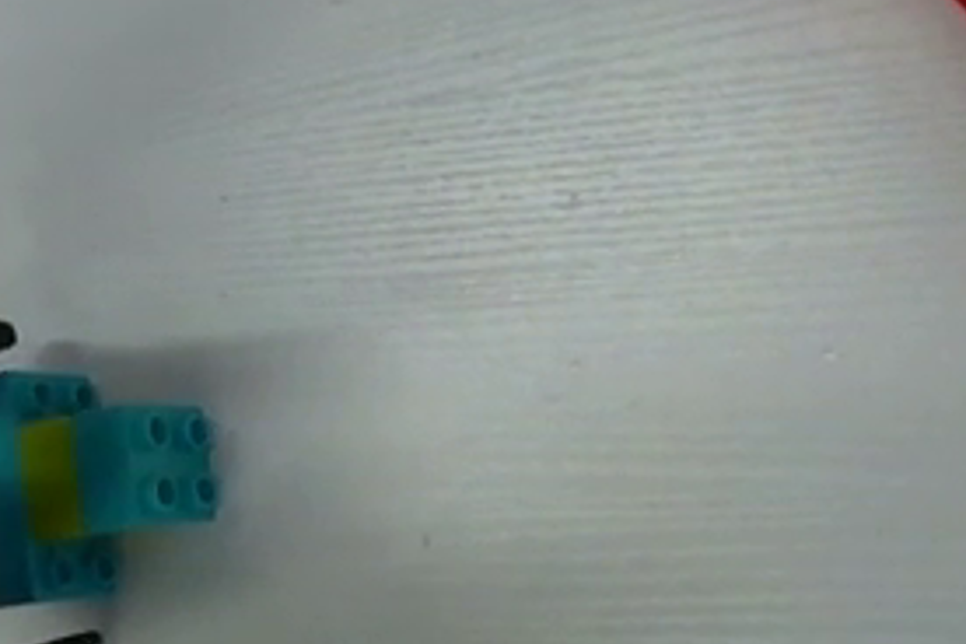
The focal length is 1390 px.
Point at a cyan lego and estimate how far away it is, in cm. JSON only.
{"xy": [78, 470], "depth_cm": 35.7}
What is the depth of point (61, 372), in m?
0.40
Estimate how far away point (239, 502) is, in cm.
36.9
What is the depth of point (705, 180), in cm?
30.5
